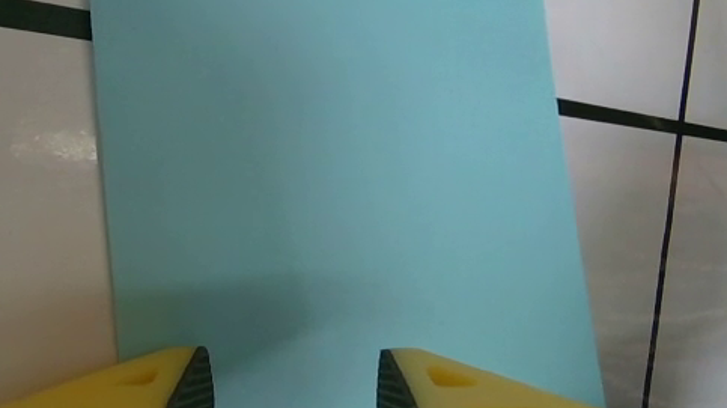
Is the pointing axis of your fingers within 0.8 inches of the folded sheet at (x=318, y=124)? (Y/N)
N
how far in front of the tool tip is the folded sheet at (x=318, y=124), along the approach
roughly 0.026 metres
